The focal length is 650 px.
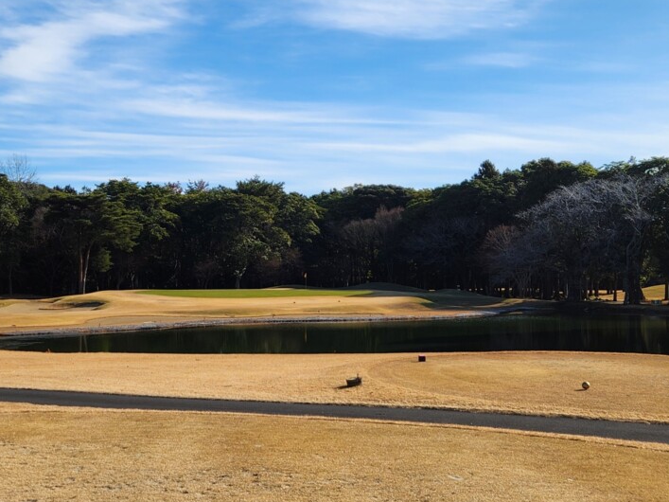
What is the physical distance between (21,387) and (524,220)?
66286 millimetres

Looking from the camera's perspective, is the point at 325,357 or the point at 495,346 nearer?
the point at 325,357

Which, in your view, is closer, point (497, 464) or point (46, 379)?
point (497, 464)

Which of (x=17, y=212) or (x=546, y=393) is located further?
(x=17, y=212)

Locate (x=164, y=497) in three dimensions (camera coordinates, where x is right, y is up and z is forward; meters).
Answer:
(-2.21, -3.20, 8.42)

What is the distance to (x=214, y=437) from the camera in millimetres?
12133

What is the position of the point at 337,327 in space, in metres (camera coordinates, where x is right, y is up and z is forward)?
(0.19, -5.70, 49.04)

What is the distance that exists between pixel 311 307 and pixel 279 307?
2975 mm

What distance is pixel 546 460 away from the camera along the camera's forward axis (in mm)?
10805

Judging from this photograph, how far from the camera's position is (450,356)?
27.8 m

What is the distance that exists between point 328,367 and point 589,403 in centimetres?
994

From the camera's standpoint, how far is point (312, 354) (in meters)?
31.1

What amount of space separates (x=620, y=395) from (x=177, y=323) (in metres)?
36.6

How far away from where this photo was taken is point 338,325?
50.6 meters

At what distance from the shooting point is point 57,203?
69267mm

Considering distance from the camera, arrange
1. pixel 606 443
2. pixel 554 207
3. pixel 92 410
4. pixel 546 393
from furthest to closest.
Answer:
pixel 554 207 → pixel 546 393 → pixel 92 410 → pixel 606 443

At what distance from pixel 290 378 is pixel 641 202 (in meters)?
51.9

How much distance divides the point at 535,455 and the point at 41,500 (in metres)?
7.69

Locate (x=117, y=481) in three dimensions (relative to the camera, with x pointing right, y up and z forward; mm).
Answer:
(-3040, -3233, 9082)

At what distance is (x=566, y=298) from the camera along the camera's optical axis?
2754 inches

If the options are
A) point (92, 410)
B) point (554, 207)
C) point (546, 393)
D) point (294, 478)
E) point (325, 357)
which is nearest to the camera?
point (294, 478)

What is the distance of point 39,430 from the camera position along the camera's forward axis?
12443 mm

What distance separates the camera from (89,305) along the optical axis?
5959 centimetres
